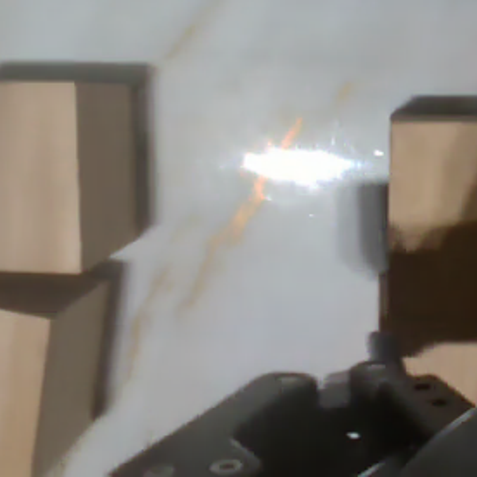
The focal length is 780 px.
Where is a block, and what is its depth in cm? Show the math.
Location: (14, 147)
Endpoints: (17, 83), (17, 270)
Size in the image = 270 - 83 = 187 px
Real size ≈ 5.9 cm
Depth = focal length · real size / size in the image = 780 · 5.9 / 187 = 24.6 cm
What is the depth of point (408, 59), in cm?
29.0
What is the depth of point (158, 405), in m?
0.313
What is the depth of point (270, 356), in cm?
30.7
